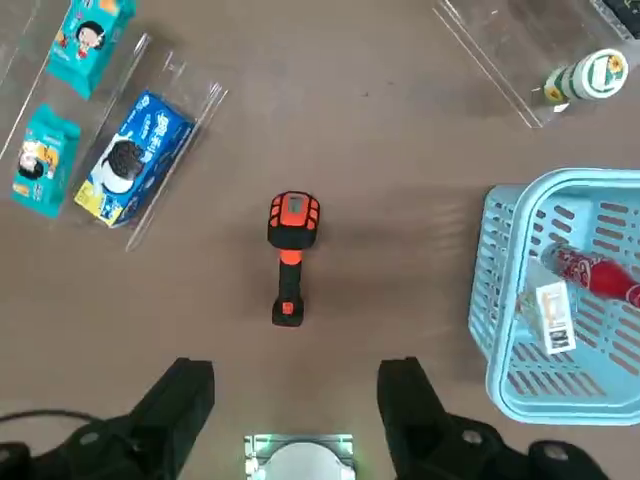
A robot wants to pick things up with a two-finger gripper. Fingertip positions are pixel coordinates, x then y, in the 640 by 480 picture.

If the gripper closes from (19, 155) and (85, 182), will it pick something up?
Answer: Yes

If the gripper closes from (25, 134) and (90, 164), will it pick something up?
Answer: Yes

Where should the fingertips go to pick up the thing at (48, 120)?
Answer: [[20, 144], [88, 179]]

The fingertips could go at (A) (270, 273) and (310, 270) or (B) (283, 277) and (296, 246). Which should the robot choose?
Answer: A

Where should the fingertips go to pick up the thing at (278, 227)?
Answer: [[272, 261], [307, 261]]

